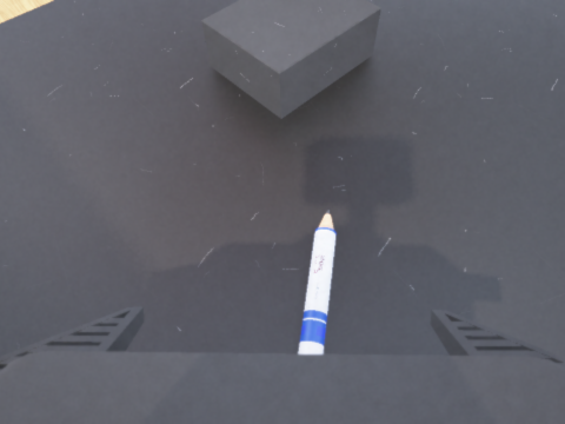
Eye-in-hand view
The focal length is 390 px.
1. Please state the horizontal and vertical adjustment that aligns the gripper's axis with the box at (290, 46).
Right 0.1 in and up 4.1 in.
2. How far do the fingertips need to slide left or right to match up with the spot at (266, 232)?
Left 0.4 in.
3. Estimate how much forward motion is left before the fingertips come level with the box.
~5.3 in.
